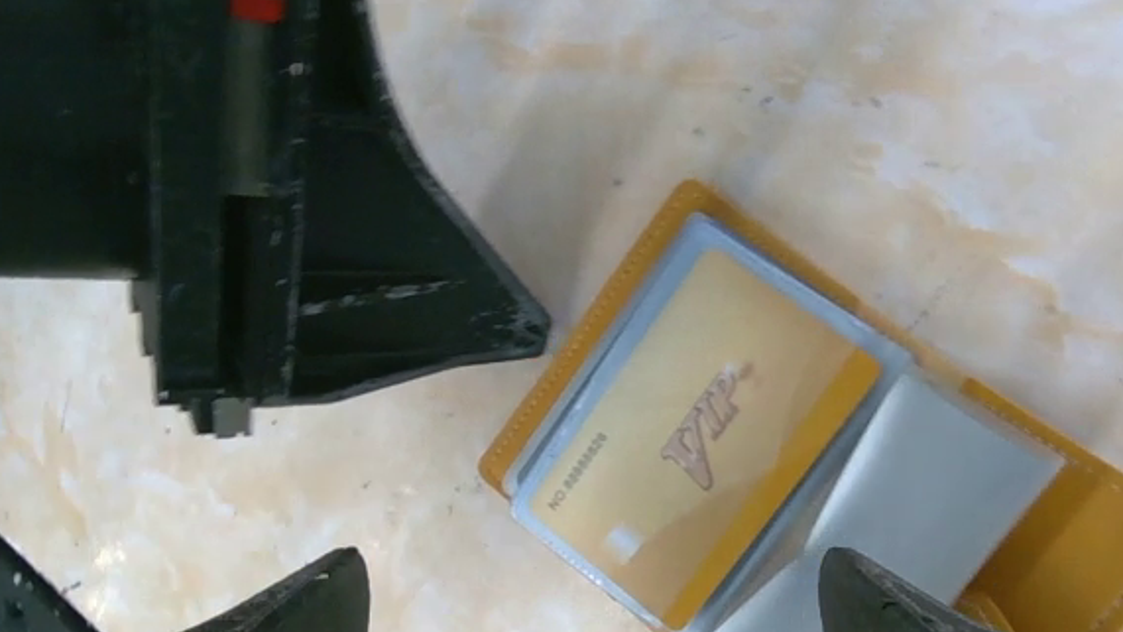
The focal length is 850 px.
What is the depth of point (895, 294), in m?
0.218
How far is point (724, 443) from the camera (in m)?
0.217
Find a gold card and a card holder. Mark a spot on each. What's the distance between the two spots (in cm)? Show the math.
Gold card: pixel (734, 392), depth ~ 21.6 cm
Card holder: pixel (1098, 544), depth ~ 19.9 cm
Offset across the image ~ 9.1 cm
Depth offset = 21.6 - 19.9 = 1.7 cm
Straight-line distance = sqrt(offset across the image**2 + depth offset**2) = sqrt(9.1**2 + 1.7**2) = 9.3 cm
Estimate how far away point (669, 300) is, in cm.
22.4
